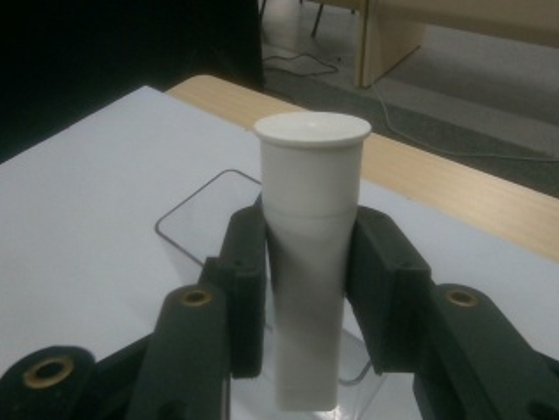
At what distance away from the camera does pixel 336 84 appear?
1.847 m

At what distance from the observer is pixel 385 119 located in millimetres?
1616

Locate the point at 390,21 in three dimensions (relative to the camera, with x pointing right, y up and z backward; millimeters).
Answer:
(499, 845, -1708)

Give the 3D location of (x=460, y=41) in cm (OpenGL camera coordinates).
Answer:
(98.8, 92.2, -207.7)

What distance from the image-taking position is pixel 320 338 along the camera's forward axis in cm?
9.1

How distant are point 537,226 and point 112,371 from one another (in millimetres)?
378

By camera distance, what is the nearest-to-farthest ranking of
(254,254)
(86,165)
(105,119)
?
(254,254) → (86,165) → (105,119)

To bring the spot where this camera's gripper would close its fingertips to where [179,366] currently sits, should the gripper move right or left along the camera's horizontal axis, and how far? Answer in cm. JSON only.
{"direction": "left", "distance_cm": 2.1}

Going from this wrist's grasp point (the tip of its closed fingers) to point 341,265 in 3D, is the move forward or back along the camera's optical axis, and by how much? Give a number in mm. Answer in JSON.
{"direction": "back", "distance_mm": 25}

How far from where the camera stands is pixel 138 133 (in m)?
0.450

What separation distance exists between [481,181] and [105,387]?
1.316ft

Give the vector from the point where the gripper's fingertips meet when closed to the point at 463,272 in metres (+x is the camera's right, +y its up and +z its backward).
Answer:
(0.132, -0.040, -0.175)

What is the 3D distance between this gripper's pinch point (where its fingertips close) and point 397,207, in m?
0.247

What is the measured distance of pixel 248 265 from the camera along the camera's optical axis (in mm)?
68

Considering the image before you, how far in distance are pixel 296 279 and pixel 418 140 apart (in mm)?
1550

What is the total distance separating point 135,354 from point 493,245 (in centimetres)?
30.6

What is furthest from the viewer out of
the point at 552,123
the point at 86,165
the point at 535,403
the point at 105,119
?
the point at 552,123

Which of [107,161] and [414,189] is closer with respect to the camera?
[414,189]

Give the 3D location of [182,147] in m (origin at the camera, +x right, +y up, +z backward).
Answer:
(-0.108, 0.069, -0.424)

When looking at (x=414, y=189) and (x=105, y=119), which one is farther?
(x=105, y=119)

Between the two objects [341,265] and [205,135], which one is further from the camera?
[205,135]

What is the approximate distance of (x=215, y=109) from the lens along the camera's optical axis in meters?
0.514

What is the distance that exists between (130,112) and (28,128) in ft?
1.539

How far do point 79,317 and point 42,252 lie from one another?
0.284 ft

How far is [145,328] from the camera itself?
0.899 feet

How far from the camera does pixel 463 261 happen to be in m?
0.294

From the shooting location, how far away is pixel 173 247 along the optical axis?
7.72 inches
